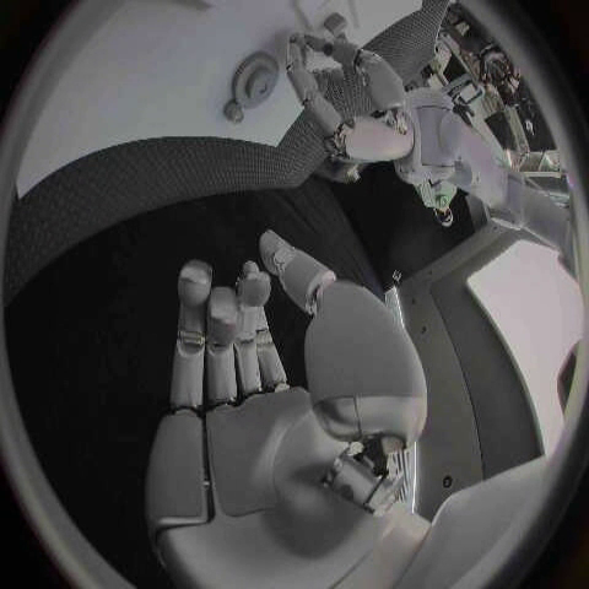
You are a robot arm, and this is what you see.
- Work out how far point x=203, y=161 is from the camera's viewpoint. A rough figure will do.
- ~7 inches.
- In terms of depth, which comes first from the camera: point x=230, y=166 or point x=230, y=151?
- Point x=230, y=151.
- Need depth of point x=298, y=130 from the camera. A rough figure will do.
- ~12 inches.
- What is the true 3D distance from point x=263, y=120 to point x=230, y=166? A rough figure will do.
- ~3 inches.
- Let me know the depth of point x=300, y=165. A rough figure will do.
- ~19 inches.
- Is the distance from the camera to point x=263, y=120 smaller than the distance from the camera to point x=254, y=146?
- Yep.
